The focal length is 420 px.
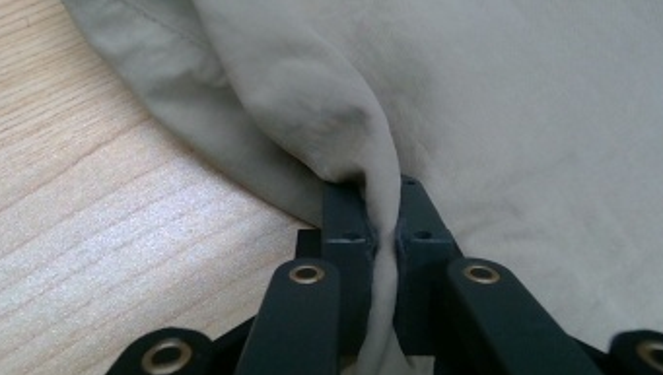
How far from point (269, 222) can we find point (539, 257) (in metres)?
0.06

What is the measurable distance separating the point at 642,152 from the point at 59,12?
0.17 meters

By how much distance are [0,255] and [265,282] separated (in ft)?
0.21

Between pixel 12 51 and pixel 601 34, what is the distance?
181 mm

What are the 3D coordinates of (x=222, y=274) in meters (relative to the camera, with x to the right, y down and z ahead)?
(-0.027, 0.022, 0.106)

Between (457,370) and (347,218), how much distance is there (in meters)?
0.03

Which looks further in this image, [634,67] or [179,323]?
[634,67]

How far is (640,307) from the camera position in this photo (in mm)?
93

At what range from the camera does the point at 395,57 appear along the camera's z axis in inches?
4.42

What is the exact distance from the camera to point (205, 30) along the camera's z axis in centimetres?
9.8

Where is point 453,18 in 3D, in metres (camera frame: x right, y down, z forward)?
(0.037, -0.051, 0.126)

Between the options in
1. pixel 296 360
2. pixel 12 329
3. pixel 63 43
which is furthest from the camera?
pixel 63 43

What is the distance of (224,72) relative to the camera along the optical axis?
0.10 m

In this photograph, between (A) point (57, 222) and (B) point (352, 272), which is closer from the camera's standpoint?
(B) point (352, 272)

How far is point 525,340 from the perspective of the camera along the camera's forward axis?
0.06 m

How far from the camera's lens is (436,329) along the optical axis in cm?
7.6

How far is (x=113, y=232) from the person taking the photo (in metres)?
0.11

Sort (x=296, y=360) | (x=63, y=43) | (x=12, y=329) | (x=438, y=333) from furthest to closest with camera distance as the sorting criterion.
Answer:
1. (x=63, y=43)
2. (x=12, y=329)
3. (x=438, y=333)
4. (x=296, y=360)

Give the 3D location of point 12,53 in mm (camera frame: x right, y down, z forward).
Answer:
(-94, -40, 122)

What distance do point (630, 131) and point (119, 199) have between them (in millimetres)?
140

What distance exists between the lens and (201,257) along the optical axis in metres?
0.11

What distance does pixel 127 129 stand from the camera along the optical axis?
0.384 feet
